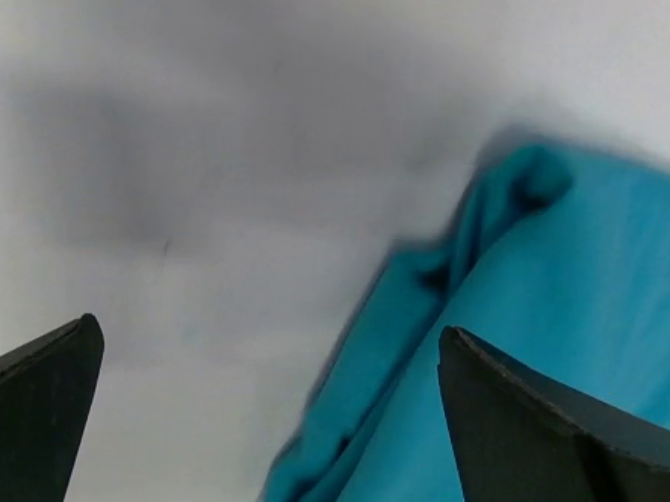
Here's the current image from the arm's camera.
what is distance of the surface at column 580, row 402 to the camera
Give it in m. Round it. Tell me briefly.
The distance between the lens and the surface at column 580, row 402 is 0.10 metres.
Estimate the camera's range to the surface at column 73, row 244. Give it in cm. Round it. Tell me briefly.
Measured from the camera, the surface at column 73, row 244 is 17 centimetres away.
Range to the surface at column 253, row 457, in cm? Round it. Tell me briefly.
Measured from the camera, the surface at column 253, row 457 is 25 centimetres away.
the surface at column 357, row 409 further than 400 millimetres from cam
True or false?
false
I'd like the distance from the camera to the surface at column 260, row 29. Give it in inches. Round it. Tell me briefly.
The surface at column 260, row 29 sits 6 inches from the camera.
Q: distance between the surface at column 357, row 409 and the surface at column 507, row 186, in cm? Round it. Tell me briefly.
Straight-line distance, the surface at column 357, row 409 to the surface at column 507, row 186: 10 centimetres.
